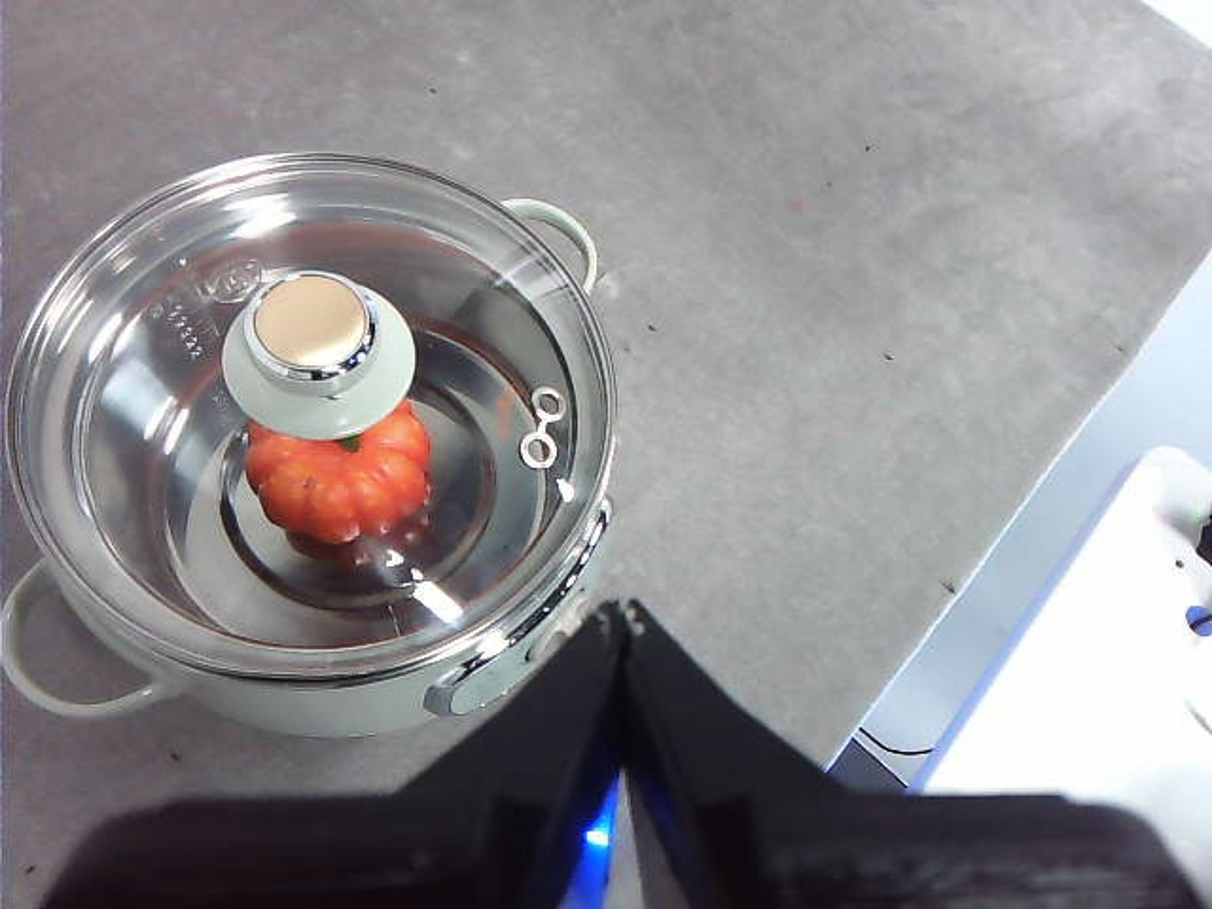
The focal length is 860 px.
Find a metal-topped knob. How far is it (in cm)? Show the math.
Pixel: (317, 355)
Edge pixels: (265, 423), (374, 292)
Apparent size = √((374 − 265)² + (423 − 292)²) = 170 px
True size ≈ 6.5 cm
Depth = focal length × true size ÷ apparent size = 860 × 6.5 ÷ 170 = 32.9 cm
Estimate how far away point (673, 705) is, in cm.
9.5
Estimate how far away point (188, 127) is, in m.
0.57
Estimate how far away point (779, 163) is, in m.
0.65
